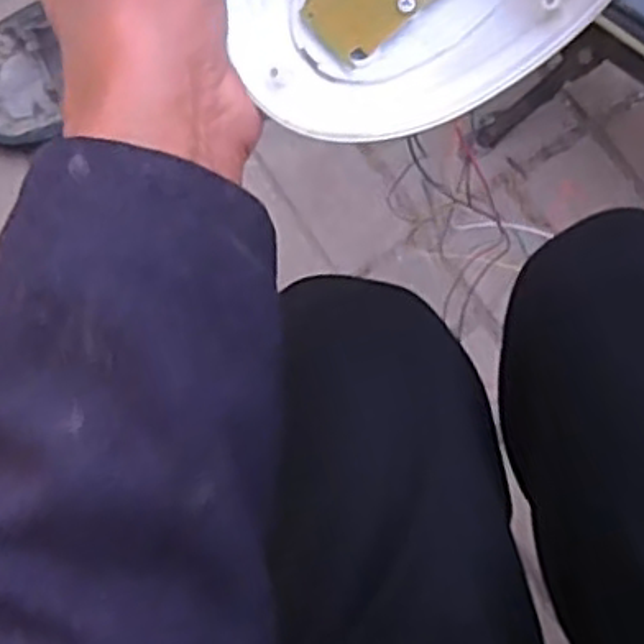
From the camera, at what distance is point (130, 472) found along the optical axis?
0.26 m

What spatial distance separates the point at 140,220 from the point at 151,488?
0.07 metres

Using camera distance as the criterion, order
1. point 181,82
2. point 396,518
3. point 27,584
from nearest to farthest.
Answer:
point 27,584
point 181,82
point 396,518

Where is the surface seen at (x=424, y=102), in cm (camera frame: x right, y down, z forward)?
(3.3, -6.9, 29.3)

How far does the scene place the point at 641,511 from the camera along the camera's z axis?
1.344ft

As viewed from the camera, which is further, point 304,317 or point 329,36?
point 304,317

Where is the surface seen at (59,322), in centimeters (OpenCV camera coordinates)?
(-7.0, 0.0, 25.8)

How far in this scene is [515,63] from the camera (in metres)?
0.28

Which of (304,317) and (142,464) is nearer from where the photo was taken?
(142,464)

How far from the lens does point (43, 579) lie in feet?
0.82

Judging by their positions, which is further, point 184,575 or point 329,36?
point 329,36

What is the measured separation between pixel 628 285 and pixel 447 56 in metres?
0.17

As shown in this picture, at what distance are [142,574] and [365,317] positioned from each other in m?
0.21

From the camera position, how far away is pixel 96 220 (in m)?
0.26

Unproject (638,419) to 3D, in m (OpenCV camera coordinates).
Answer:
(0.137, 0.041, 0.414)

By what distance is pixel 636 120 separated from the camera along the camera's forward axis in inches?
37.14

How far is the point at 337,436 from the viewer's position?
41.8 cm

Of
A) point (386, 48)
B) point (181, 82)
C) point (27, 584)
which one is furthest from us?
point (386, 48)

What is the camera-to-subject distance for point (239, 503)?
0.28 meters

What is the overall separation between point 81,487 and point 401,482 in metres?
0.20

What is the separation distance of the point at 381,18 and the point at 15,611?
201 mm

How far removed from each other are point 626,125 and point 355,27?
0.71 m

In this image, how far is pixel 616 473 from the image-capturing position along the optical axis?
0.42 metres
